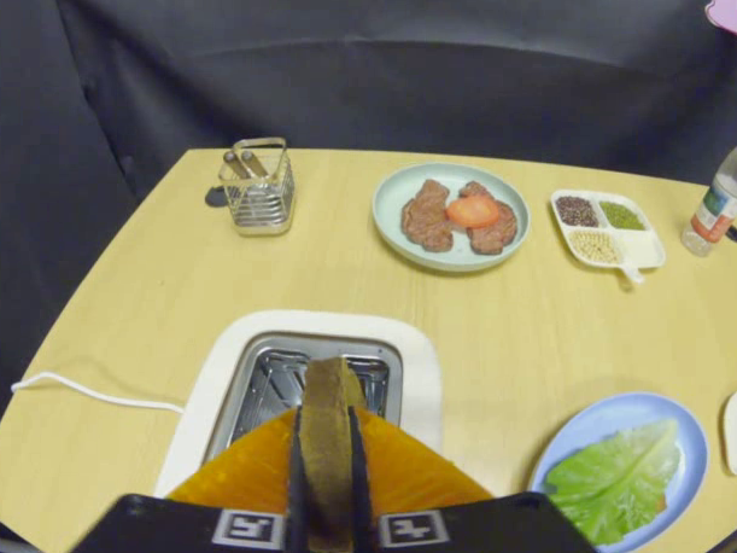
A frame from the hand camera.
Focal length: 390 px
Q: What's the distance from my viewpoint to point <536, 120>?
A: ~63.9 centimetres
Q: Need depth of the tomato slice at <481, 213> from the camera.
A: ~46.7 centimetres
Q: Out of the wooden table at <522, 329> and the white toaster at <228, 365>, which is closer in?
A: the white toaster
